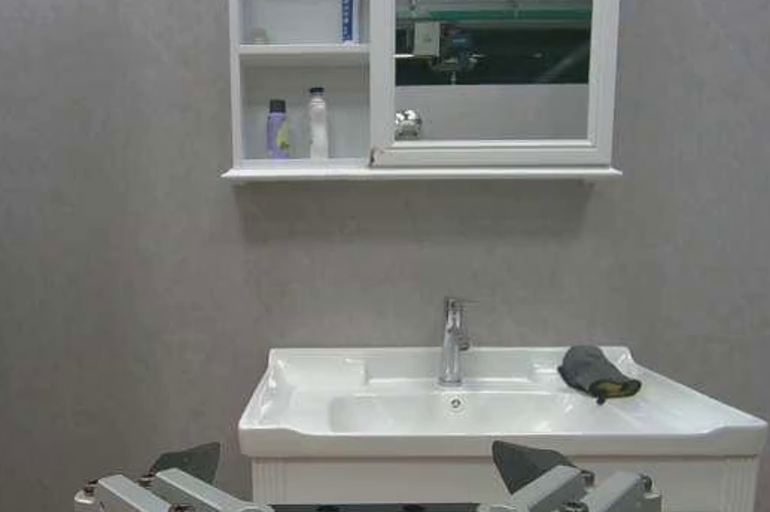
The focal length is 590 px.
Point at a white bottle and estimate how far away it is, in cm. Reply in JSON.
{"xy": [317, 121], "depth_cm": 114.8}
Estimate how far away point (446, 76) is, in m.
1.129
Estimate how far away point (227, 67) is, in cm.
120.1
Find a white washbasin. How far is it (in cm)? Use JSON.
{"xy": [504, 420], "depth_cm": 113.1}
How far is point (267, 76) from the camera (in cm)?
118.1
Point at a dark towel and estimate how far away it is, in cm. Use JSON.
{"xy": [596, 372], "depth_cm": 114.2}
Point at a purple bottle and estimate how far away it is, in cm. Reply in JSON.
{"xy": [277, 131], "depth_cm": 113.9}
